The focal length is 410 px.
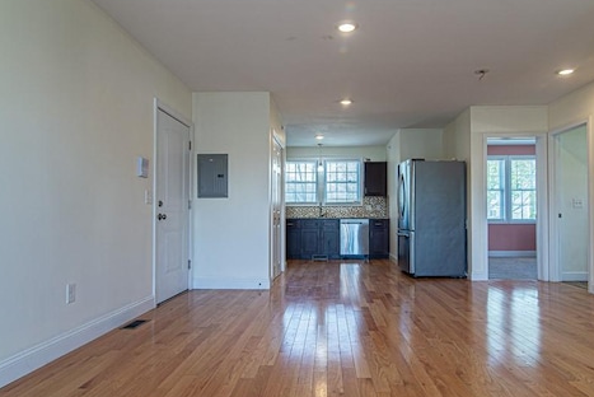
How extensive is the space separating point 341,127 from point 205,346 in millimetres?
4987

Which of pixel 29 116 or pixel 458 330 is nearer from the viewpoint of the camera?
pixel 29 116

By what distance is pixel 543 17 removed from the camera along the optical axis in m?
2.98

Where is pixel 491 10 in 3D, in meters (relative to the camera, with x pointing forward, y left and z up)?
(2.89, -1.38, 1.33)

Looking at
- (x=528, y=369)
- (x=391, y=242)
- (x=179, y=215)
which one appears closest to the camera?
(x=528, y=369)

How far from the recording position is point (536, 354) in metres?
2.44

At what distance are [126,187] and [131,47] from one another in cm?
116

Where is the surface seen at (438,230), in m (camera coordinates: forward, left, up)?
(5.71, -2.00, -0.46)

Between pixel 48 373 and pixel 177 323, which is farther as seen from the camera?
pixel 177 323

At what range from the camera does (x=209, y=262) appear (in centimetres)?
498

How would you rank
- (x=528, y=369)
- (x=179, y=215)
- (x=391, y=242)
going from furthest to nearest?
(x=391, y=242) > (x=179, y=215) > (x=528, y=369)

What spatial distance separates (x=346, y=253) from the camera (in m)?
8.22

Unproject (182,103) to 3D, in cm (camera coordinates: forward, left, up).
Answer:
(474, 126, 105)

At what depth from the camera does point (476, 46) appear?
351 cm

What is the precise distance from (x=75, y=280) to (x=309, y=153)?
6669 mm

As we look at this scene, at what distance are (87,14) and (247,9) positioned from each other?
1.06 m

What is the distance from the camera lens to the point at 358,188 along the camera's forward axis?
8.89m

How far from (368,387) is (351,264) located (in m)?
5.54

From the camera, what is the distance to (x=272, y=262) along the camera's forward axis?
17.3ft

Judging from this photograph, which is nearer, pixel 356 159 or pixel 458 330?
pixel 458 330

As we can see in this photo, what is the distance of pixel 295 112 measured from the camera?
6015mm

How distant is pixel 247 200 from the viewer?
4947mm

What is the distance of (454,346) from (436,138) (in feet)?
16.5
